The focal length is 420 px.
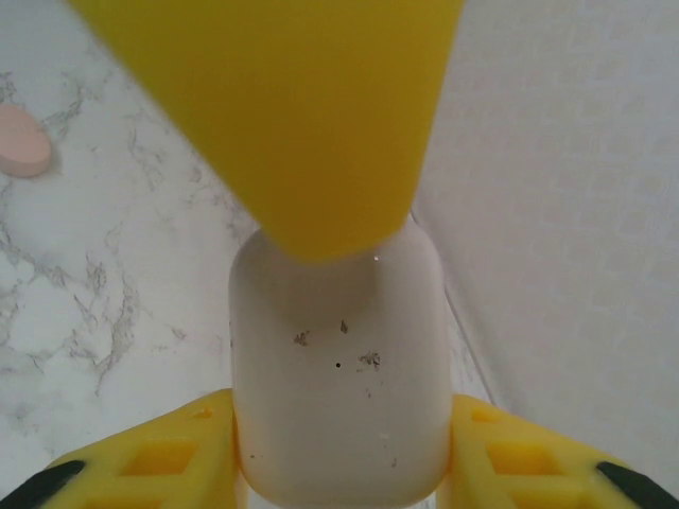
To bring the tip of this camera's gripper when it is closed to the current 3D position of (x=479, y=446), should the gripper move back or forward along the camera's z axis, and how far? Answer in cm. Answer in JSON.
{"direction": "back", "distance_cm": 2.5}

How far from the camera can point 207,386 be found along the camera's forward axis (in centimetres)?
35.3

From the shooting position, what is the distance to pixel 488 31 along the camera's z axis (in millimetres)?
679

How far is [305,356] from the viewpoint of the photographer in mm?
77

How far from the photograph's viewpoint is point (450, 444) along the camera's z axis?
72 millimetres

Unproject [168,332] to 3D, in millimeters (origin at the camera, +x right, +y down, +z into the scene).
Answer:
(-149, 67, 355)

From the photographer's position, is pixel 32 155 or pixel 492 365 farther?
pixel 492 365

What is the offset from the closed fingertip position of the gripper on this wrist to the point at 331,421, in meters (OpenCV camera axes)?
(-0.003, -0.005, -0.017)

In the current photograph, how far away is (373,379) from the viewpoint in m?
0.077

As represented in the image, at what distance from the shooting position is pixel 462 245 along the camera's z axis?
69.2 cm

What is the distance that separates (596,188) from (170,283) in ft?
1.739

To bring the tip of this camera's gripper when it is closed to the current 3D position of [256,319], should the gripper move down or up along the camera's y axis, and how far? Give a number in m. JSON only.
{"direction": "up", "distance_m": 0.023}

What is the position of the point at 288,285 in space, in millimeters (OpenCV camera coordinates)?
(-10, 6, 79)

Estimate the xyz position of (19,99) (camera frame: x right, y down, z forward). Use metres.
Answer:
(-0.294, -0.142, 0.376)

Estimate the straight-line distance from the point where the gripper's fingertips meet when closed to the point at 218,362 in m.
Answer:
0.305

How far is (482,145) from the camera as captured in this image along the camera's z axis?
673mm

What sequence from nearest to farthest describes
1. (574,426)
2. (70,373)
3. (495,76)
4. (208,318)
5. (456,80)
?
(70,373), (208,318), (574,426), (495,76), (456,80)

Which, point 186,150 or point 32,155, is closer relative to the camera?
point 32,155

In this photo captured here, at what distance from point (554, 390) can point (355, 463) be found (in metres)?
0.589

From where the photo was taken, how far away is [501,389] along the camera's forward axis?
2.050 feet

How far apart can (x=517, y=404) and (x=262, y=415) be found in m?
0.625

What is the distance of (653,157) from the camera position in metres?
0.497

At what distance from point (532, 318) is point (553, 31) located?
1.379ft

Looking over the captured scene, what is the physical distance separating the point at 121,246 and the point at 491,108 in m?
0.577

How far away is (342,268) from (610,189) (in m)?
0.573

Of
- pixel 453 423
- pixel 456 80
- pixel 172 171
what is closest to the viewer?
pixel 453 423

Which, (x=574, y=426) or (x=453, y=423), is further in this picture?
(x=574, y=426)
